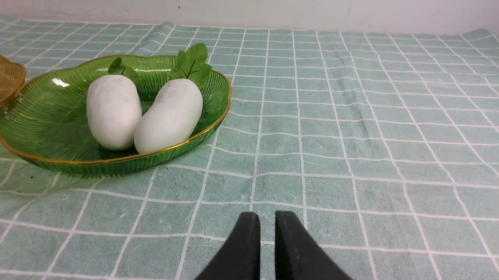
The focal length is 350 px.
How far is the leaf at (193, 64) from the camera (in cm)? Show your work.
Physical size ≈ 4.6 cm
Edge pixels: (177, 57), (210, 71)
Apparent size = √((210 − 177)² + (71 − 57)²) = 36 px
Distance from the camera = focal length × physical size ÷ apparent size = 350 × 4.6 ÷ 36 = 44.7 cm
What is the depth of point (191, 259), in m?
0.271
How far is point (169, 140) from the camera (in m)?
0.343
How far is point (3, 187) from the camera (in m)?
0.332
